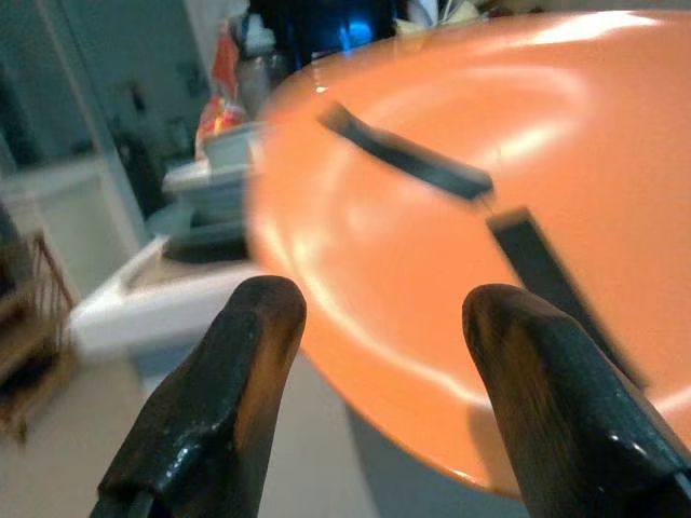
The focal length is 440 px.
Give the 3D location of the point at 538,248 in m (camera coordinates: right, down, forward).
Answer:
(0.068, -0.004, 0.159)

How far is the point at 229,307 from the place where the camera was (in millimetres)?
81

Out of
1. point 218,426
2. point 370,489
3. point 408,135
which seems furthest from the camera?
point 370,489

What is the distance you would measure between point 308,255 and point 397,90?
0.112 m

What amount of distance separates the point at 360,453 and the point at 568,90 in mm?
350

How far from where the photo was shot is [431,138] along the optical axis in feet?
0.667

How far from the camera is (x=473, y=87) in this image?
0.723ft

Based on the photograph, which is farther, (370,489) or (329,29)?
(329,29)

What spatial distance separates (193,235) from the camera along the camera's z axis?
14.43 inches

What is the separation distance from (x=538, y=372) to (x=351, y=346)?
0.073 metres

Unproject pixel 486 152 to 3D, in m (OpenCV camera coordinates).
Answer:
(0.061, -0.047, 0.196)

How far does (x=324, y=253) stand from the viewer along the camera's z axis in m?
0.162

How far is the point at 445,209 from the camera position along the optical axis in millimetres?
179

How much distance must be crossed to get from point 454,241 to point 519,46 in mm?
128

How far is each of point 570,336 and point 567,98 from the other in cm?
18.0

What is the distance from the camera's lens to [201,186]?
360mm

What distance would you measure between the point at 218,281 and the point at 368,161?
7.19 inches

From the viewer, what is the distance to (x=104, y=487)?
56mm

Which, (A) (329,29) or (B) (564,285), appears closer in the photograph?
(B) (564,285)

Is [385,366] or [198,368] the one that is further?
[385,366]

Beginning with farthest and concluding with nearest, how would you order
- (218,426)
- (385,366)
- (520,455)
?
1. (385,366)
2. (520,455)
3. (218,426)

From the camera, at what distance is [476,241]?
0.166 metres

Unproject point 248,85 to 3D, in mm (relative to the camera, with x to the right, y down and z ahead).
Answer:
(-175, -302, 764)
